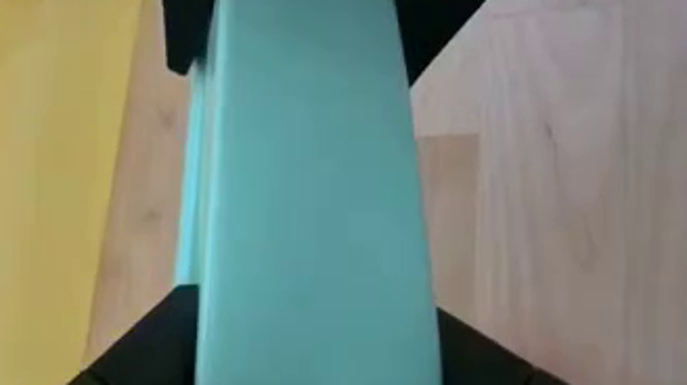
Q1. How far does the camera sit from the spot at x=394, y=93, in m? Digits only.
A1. 0.095

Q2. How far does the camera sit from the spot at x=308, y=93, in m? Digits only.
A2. 0.092

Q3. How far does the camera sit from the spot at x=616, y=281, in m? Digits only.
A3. 0.233

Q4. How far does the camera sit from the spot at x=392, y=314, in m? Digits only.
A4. 0.081

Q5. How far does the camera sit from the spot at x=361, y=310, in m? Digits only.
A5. 0.080

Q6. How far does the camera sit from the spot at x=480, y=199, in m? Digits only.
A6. 0.256

